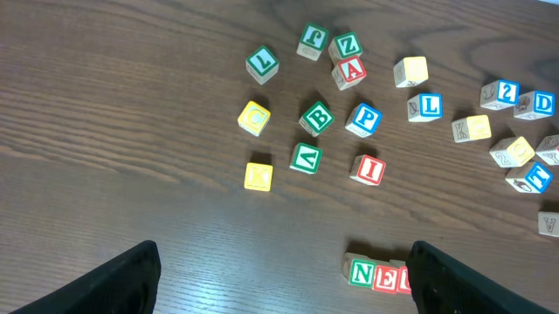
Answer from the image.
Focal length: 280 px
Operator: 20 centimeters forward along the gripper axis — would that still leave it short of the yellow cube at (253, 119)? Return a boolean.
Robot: true
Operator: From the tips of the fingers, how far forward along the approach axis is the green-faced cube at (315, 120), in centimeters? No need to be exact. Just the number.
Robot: 26
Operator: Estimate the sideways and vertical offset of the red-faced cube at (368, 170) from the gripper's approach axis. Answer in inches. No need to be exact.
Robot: right by 4 and down by 4
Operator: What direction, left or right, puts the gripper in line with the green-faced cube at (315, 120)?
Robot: right
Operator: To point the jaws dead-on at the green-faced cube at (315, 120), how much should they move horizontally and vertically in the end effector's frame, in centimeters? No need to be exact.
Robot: right by 4 and down by 4
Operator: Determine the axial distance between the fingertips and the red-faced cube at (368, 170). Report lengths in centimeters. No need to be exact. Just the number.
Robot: 23
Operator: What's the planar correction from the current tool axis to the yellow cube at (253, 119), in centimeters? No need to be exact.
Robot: left by 3 and down by 4
